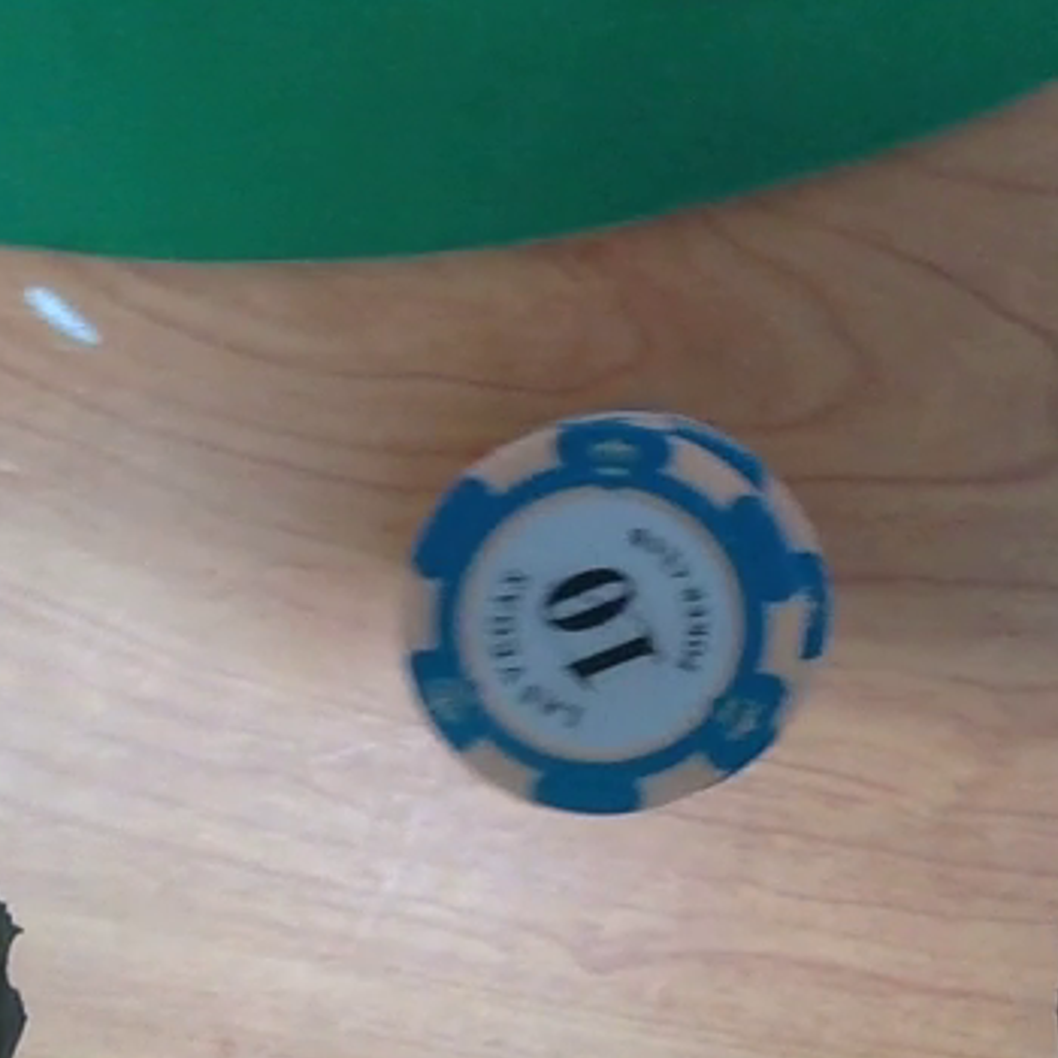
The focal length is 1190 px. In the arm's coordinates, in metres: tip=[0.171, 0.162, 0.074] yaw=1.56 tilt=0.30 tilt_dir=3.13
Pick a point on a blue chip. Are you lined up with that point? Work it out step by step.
Blue chip: at (624, 578)
Going straight down, the gripper lands at: (547, 811)
Offset right in the picture ≈ 0.007 m
Offset up in the picture ≈ 0.024 m
Picture right, in the arm's axes = (cos(yaw), sin(yaw)) = (cos(1.56), sin(1.56)) = (0.011, 1.000)
Picture up, in the arm's axes = (-sin(yaw), cos(yaw)) = (-1.000, 0.011)
Move = offset right · picture right + offset up · picture up = 0.007 · (0.011, 1.000) + 0.024 · (-1.000, 0.011) = (-0.024, 0.007) m
Goal = tip + move = (0.171, 0.162) + (-0.024, 0.007) = (0.147, 0.169) m
Length of the move = √((-0.024)² + 0.007²) = 0.025 m
Lined up (within 0.02 m)? 0.025 ≥ 0.02, so no
